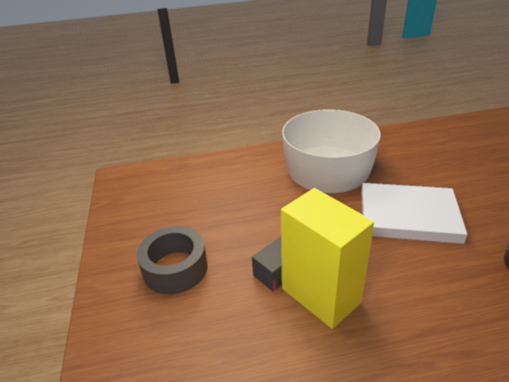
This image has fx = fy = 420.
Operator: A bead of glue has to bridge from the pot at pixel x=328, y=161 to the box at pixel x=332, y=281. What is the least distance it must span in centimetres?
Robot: 19.7
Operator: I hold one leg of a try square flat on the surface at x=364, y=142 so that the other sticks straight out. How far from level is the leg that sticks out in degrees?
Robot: 8
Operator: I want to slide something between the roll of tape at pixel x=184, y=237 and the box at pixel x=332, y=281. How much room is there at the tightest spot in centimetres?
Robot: 13.1
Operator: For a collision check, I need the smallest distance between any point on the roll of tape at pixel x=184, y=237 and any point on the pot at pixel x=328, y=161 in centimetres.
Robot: 25.7
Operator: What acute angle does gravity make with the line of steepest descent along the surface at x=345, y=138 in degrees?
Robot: 9
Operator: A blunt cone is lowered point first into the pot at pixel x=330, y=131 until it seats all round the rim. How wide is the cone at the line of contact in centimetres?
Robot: 19.8
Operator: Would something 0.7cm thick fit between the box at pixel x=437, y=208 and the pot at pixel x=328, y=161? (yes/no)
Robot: Yes
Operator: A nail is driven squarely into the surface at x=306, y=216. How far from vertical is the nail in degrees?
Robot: 0
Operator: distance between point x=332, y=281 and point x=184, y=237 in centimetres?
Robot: 28.0
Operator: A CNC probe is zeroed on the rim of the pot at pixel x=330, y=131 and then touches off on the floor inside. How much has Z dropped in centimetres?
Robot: 9.0
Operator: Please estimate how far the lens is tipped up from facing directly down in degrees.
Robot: 53
